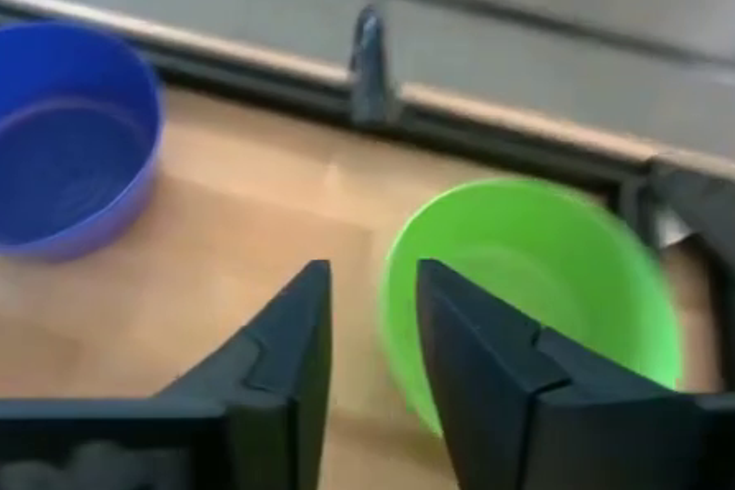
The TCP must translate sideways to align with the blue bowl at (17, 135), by 0.176 metres to the left.
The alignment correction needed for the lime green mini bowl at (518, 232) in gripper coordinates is 0.077 metres to the right and 0.050 metres down.
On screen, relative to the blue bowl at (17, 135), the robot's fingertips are lower.
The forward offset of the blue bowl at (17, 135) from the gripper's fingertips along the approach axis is 0.173 metres.
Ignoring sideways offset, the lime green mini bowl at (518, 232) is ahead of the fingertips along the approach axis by 0.138 metres.
